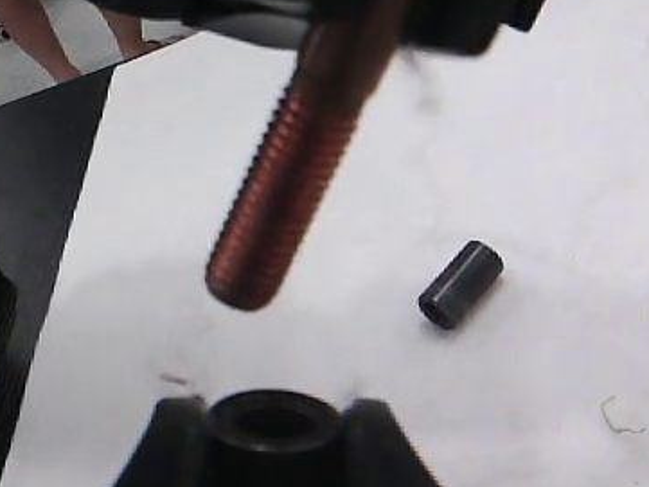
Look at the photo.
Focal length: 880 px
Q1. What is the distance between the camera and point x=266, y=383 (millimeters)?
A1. Approximately 362 mm.

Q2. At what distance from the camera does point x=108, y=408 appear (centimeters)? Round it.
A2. 38 cm, roughly.

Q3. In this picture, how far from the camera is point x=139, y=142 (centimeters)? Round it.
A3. The depth is 55 cm.

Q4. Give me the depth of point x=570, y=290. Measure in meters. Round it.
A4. The camera is 0.34 m from point x=570, y=290.

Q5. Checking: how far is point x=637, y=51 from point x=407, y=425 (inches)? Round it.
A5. About 9 in.

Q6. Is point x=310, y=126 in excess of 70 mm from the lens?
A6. Yes.

